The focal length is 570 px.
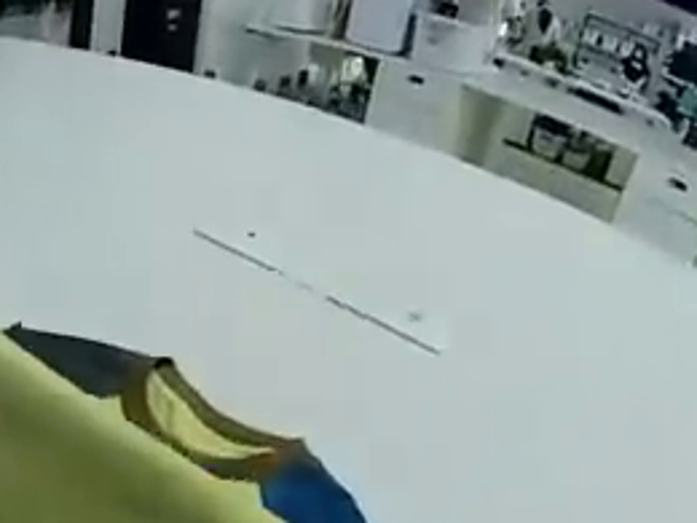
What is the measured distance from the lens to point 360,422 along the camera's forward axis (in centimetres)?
38.6

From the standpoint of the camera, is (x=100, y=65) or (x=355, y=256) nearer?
(x=355, y=256)

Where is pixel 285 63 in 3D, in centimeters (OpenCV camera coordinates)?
(-33.8, -112.4, 304.3)

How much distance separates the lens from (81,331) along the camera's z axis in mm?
403

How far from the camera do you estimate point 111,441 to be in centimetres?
13.7

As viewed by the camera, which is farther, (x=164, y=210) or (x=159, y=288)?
(x=164, y=210)

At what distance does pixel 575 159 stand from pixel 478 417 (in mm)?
4639

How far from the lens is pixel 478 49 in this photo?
2390 mm

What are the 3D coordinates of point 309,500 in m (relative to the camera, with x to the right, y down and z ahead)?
(-0.022, 0.140, 0.311)

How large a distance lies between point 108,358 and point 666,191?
2219mm

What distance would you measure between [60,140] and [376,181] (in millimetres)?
485

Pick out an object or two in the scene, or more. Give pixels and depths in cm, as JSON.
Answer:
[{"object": "brown collar", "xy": [197, 422], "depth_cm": 34.6}]

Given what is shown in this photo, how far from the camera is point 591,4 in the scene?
574.4cm

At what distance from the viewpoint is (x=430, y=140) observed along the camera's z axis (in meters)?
2.395

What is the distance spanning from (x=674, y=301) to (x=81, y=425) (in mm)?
798

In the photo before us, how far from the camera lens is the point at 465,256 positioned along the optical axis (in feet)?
2.218

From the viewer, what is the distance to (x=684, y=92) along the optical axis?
4846 millimetres

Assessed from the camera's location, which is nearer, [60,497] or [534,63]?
[60,497]
